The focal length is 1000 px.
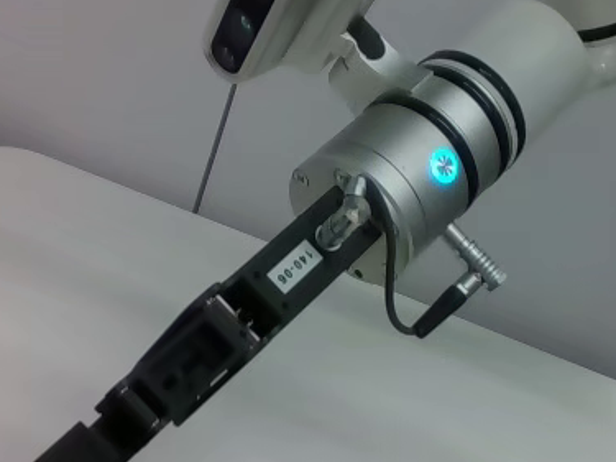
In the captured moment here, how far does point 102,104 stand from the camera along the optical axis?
33.34 inches

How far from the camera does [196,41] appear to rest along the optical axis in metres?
0.824

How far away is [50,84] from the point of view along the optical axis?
84.8cm

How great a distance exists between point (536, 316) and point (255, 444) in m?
0.412

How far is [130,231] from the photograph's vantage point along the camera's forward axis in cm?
73.7

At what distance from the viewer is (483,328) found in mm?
845

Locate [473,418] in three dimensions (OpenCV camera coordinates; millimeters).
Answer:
(104, 117, 619)

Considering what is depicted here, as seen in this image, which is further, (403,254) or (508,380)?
(508,380)

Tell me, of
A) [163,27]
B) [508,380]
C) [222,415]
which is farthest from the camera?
[163,27]

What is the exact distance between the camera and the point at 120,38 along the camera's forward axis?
0.832 m

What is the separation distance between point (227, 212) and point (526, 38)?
18.37 inches

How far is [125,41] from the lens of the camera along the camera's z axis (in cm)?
83.2

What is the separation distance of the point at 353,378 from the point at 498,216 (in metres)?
0.269

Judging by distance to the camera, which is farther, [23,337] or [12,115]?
[12,115]

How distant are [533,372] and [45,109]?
453 millimetres

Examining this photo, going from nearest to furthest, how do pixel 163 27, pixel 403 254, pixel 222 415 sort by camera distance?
1. pixel 403 254
2. pixel 222 415
3. pixel 163 27

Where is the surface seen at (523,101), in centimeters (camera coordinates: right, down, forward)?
(8.8, -5.3, 41.1)

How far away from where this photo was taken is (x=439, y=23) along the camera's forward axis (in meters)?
0.799

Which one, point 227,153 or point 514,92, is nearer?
point 514,92

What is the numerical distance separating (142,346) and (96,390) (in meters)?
0.067

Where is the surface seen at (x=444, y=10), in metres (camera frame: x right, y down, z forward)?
(0.107, -0.172, 0.796)

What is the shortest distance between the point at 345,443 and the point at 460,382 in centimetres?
16.5

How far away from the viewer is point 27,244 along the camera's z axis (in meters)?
0.646
